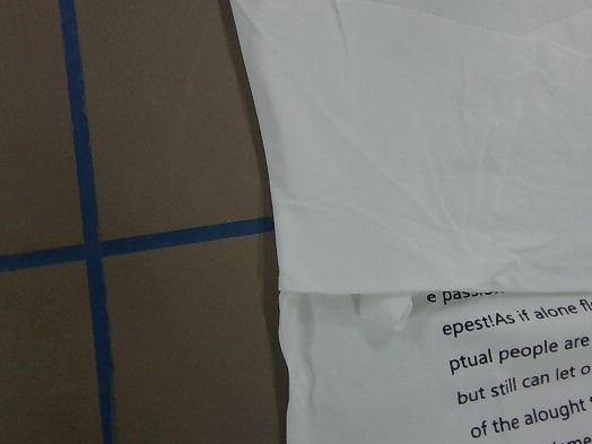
So how far away from us is the spot at pixel (40, 288) in this picture? Report lengths in cm. Along the camera's viewing axis, the spot at pixel (40, 288) is 32.0 centimetres out.
how far away is the spot at pixel (242, 32) from the camera in this shot
Report lengths in cm. The estimated depth of the spot at pixel (242, 32) from the camera is 36.2 centimetres.
What's the z-distance of the spot at pixel (140, 331) from the camera? Report lengths in cm. The estimated depth of the spot at pixel (140, 331) from the camera is 32.2 centimetres.
Can you tell how far the spot at pixel (525, 211) is from the camera? Report lengths in cm. In this image, the depth of the spot at pixel (525, 211) is roughly 35.5 centimetres.
How far away from the viewer does the spot at pixel (589, 157) sit? Report lengths in cm. From where the picture was taken, the spot at pixel (589, 157) is about 37.0 centimetres away.
Is it more than 50 centimetres from the camera to the spot at pixel (189, 241)? No
Depth to the spot at pixel (66, 207), please. Report lengths in cm. Looking through the camera, the spot at pixel (66, 207) is about 33.0 centimetres away.
